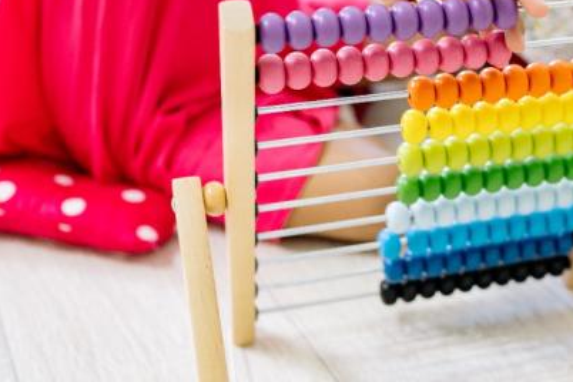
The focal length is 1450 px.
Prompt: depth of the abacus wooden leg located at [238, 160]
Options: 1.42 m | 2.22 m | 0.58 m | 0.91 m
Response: 0.91 m

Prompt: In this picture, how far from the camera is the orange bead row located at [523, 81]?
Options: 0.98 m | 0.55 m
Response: 0.98 m

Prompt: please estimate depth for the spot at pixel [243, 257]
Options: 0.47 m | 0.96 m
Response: 0.96 m

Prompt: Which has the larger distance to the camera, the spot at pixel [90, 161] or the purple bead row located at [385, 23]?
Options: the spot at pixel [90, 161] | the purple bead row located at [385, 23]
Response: the spot at pixel [90, 161]

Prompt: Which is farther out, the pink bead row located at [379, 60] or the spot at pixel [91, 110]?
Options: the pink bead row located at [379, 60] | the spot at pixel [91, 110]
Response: the spot at pixel [91, 110]

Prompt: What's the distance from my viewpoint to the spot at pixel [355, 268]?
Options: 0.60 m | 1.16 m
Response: 1.16 m

